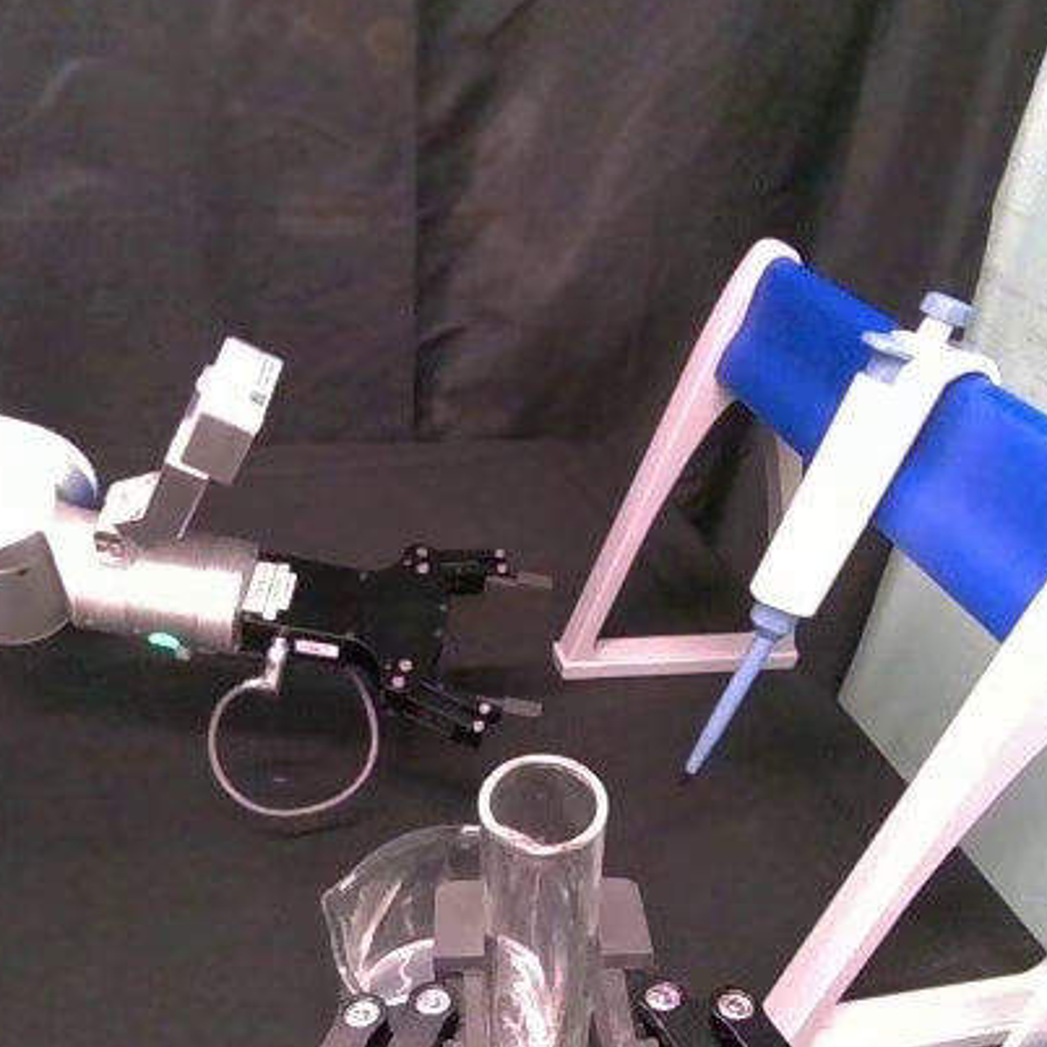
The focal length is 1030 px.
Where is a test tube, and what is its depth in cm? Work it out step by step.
Pixel: (540, 800)
Edge pixels: (485, 938), (597, 938)
Size in pixels = 597 − 485 = 112 px
True size ≈ 1.6 cm
Distance = focal length × true size / size in pixels = 1030 × 1.6 / 112 = 14.7 cm
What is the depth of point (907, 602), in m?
1.013
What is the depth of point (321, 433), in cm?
92.7
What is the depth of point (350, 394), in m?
0.908
